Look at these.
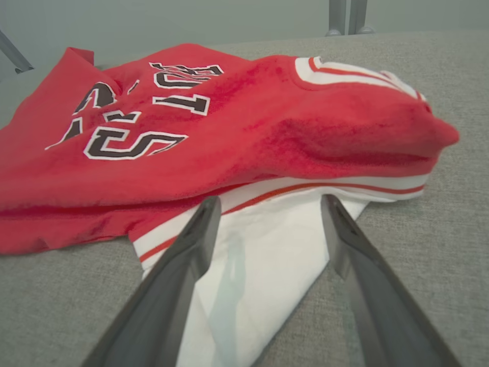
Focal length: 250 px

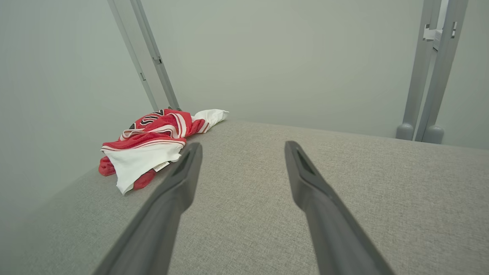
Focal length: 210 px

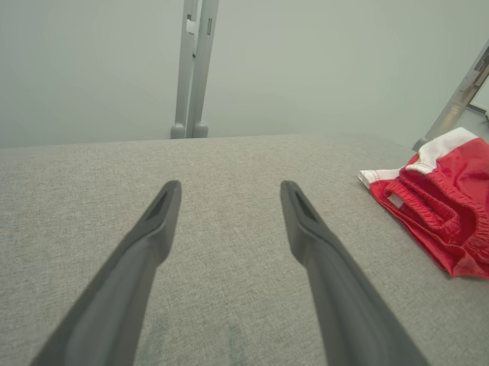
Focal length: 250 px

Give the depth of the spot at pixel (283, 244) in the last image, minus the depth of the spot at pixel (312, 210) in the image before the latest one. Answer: 14.8 cm
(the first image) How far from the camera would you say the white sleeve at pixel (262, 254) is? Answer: roughly 12.7 cm
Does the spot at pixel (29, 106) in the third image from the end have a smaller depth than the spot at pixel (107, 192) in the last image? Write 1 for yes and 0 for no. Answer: 0
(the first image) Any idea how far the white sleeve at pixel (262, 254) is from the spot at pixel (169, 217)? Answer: roughly 5.6 cm
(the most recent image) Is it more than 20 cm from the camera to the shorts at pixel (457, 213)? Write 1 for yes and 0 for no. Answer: 1
